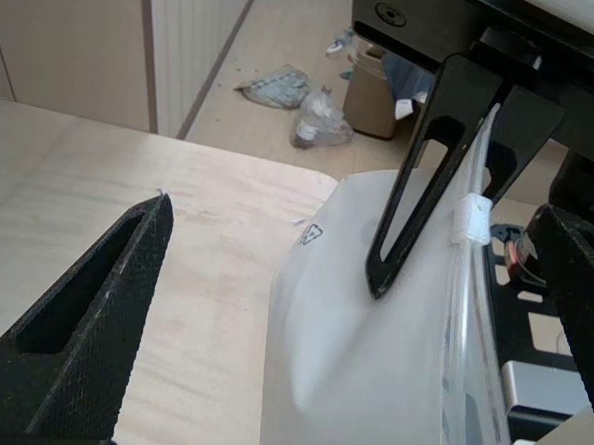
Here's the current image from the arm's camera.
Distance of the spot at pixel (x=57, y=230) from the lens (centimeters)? 34.9 centimeters
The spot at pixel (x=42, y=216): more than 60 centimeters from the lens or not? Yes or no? no
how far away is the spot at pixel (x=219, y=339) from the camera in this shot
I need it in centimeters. 31.5 centimeters
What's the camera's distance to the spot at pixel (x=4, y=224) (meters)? 0.347 meters
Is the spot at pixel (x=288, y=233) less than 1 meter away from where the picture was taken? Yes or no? yes
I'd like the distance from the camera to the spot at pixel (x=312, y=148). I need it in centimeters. 165.6 centimeters
